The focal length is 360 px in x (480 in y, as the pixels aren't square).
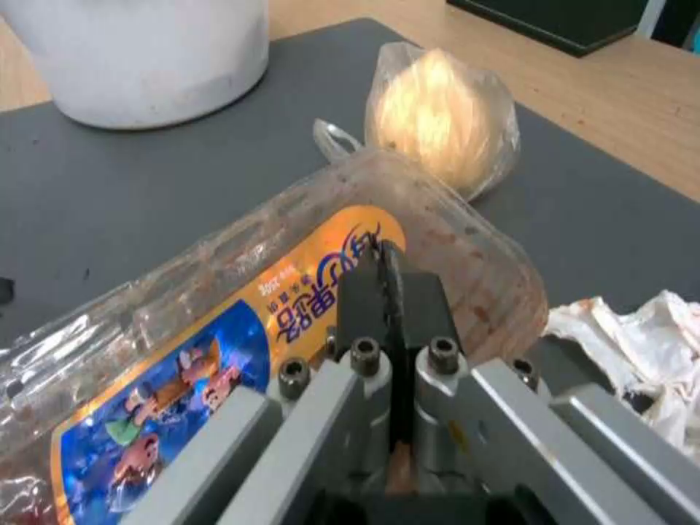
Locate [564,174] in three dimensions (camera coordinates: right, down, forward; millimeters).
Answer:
(148, -45, 246)

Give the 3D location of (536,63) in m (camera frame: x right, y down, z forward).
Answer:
(0.188, -0.151, 0.360)

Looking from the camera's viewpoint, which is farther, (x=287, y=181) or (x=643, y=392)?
(x=287, y=181)

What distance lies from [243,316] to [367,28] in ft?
1.197

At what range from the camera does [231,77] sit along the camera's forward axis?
0.967 feet

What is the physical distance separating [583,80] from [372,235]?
311mm

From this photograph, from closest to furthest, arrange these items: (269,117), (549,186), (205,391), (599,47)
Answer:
(205,391)
(549,186)
(269,117)
(599,47)

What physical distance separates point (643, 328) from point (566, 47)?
30.9cm

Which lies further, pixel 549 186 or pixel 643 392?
pixel 549 186

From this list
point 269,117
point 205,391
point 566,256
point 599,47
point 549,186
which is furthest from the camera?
point 599,47

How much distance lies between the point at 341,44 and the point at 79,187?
265 mm

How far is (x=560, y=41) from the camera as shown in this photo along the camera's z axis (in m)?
0.377

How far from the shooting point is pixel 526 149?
0.263 metres

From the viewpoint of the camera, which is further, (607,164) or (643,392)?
(607,164)

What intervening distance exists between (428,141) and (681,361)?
13.3 centimetres

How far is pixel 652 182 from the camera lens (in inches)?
9.44

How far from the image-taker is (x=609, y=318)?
159 millimetres

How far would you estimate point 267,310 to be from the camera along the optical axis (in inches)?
5.21

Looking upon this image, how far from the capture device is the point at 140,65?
24.6 cm

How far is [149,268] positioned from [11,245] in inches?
3.79

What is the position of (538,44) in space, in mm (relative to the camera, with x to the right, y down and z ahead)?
(208, -181, 393)

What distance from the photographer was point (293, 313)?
134 millimetres

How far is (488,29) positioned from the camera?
418 millimetres
